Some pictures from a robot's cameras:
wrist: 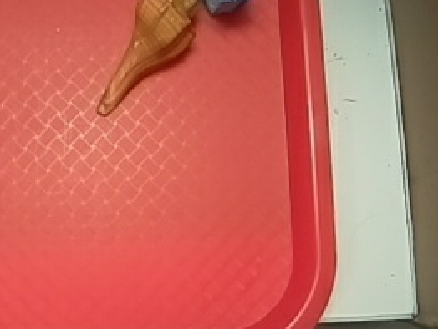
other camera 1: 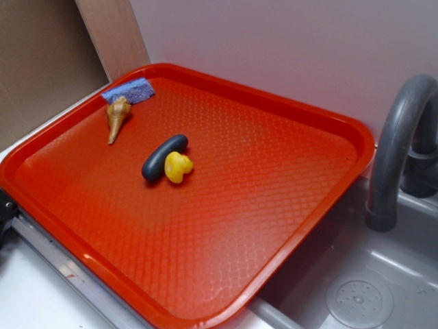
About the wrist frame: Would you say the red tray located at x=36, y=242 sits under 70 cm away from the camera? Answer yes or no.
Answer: Yes.
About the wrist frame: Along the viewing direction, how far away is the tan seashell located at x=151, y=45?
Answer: 29.4 cm.
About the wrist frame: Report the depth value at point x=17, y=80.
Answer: 28.9 cm.
